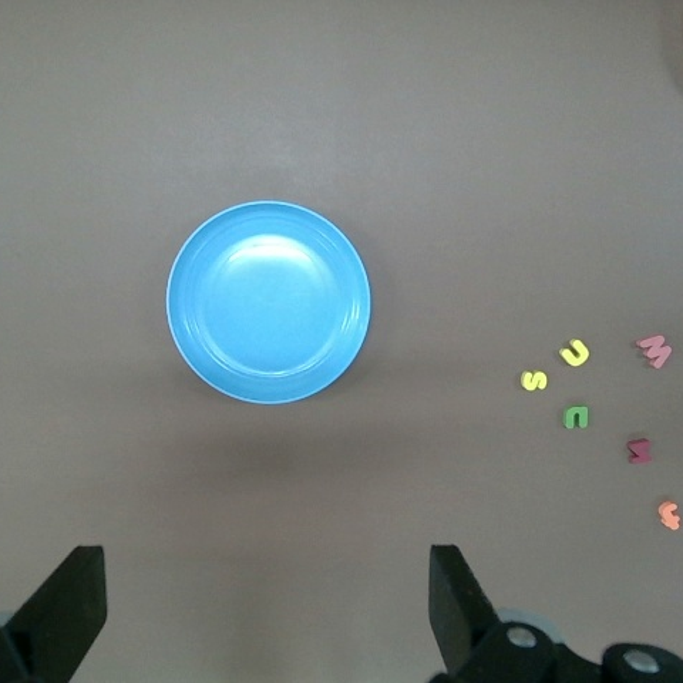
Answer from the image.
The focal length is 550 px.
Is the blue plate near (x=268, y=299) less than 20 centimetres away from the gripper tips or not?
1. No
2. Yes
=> 1. No
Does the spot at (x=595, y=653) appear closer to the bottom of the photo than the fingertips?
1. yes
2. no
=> 1. yes
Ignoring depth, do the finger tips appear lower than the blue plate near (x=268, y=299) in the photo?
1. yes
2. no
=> 1. yes
